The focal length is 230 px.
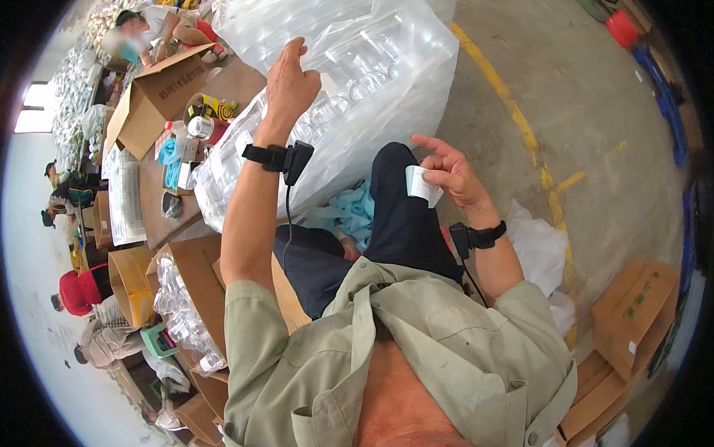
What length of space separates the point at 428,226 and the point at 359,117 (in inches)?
11.83

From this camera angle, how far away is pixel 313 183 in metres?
0.458

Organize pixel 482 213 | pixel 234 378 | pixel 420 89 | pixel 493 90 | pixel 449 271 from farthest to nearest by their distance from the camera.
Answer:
pixel 493 90
pixel 449 271
pixel 420 89
pixel 482 213
pixel 234 378

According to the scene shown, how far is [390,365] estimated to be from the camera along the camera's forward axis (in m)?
0.227

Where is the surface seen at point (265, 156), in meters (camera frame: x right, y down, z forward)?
(-0.123, -0.090, 0.286)

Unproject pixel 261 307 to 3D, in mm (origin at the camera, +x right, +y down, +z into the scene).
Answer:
(-120, 106, 263)

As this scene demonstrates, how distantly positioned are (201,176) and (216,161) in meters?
0.111

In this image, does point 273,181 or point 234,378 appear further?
point 273,181

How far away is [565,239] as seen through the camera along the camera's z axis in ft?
2.298

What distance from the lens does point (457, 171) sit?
358 mm

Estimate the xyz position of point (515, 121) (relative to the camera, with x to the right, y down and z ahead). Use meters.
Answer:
(0.780, -0.498, 0.863)

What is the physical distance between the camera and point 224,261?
0.298 meters

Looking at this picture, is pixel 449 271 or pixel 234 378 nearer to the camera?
pixel 234 378

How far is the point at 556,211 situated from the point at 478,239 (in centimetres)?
90.5

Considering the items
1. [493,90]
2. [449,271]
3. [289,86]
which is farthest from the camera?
[493,90]

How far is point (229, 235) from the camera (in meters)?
0.291

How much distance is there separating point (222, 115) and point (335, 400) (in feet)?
2.965

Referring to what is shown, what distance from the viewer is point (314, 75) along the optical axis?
29.7cm

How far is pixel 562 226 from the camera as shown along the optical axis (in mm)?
832

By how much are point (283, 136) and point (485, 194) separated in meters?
0.344

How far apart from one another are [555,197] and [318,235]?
1146mm

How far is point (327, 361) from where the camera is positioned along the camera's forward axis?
23.1 cm
